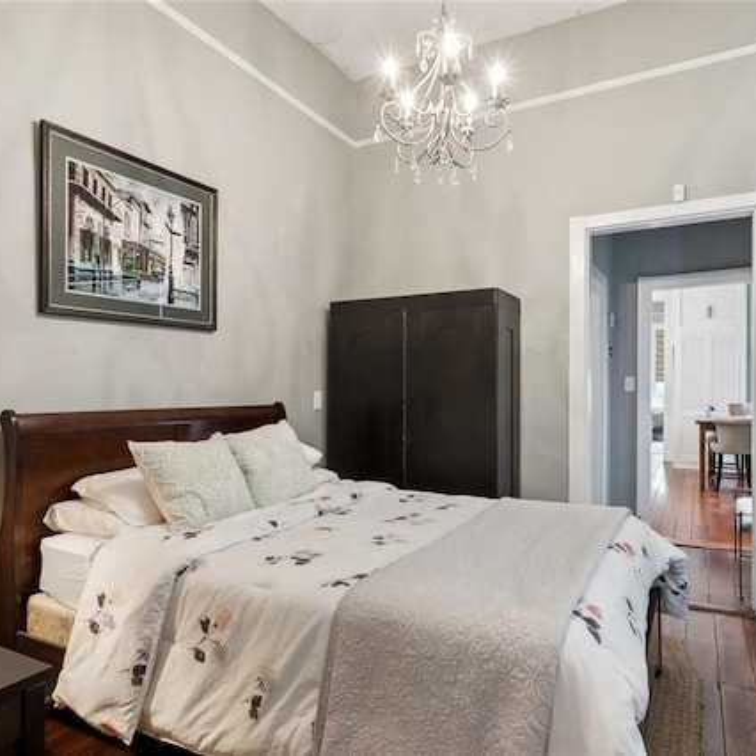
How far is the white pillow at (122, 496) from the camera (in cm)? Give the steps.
Edges: (71, 488), (162, 520)
True size: about 36.3 cm
Apparent size = sqrt((162 - 71)^2 + (520 - 488)^2) = 96 px
Focal length: about 560 px
Distance = focal length * true size / apparent size = 560 * 36.3 / 96 = 211.8 cm
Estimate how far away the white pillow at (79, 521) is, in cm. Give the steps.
Edges: (44, 514), (126, 524)
True size: about 30.4 cm
Apparent size = sqrt((126 - 44)^2 + (524 - 514)^2) = 83 px
Distance = focal length * true size / apparent size = 560 * 30.4 / 83 = 205.1 cm
